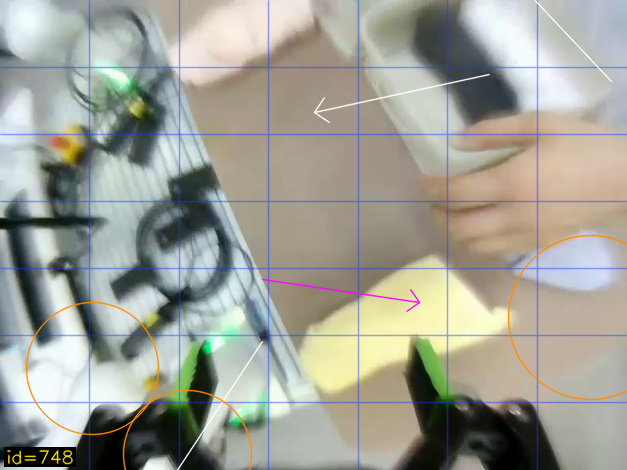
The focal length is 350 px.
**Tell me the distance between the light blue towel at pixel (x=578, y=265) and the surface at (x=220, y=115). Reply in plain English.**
About 23.2 in.

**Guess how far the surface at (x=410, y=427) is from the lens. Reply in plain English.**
I'd estimate 19.5 in.

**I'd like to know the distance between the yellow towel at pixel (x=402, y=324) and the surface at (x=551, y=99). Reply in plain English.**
About 14.0 in.

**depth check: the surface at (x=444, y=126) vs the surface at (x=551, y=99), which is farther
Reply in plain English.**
The surface at (x=444, y=126), I'd say.

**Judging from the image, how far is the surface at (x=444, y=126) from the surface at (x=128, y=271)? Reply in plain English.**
About 27.9 in, straight-line.

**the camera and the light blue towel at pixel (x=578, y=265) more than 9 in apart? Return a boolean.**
True

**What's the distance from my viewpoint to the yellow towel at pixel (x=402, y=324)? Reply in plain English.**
16.8 in.

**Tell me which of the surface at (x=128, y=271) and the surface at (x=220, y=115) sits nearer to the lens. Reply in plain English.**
Going with the surface at (x=220, y=115).

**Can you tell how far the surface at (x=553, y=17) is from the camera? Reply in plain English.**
13.3 in.

